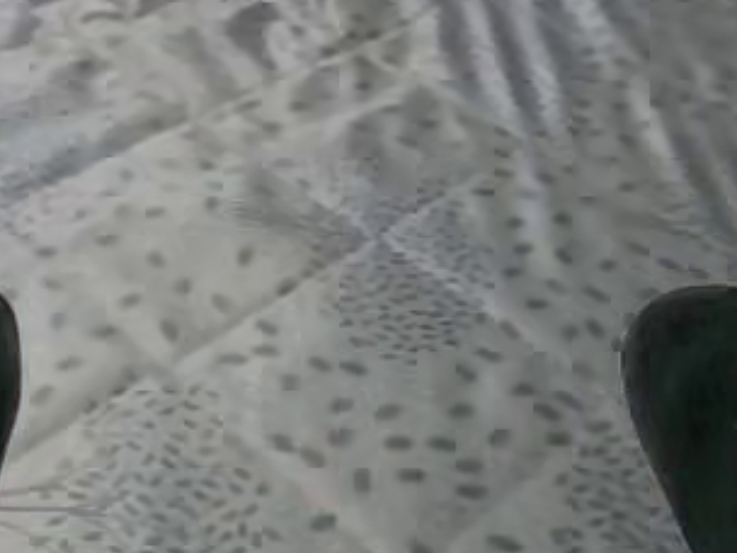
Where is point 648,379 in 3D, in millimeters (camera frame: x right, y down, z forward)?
(27, 10, 100)

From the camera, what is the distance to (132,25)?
0.44 m

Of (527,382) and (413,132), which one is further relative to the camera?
(413,132)

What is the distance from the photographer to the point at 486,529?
0.898 ft

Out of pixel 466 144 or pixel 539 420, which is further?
pixel 466 144

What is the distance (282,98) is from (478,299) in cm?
13.3

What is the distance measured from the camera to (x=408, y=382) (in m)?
0.31

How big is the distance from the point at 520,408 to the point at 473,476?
31 millimetres

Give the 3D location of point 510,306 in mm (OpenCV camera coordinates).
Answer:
(47, 10, 339)

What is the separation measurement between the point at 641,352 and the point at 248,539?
0.18 metres

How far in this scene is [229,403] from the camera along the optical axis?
29.1 centimetres

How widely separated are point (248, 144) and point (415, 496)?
16.8cm

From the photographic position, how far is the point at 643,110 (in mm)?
443

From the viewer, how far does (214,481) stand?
271 mm

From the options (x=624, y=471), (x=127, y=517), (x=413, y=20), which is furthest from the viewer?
(x=413, y=20)

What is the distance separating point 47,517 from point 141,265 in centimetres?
10.0

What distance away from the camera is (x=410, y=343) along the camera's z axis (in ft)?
1.05

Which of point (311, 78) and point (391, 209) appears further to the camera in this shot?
point (311, 78)

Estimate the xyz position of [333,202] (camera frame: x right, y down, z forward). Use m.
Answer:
(-0.014, -0.027, 0.367)

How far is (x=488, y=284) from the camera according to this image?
1.132 ft

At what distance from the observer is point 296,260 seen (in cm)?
34.1

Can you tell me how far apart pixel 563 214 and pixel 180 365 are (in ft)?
0.53

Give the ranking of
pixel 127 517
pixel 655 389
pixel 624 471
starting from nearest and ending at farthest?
1. pixel 655 389
2. pixel 127 517
3. pixel 624 471
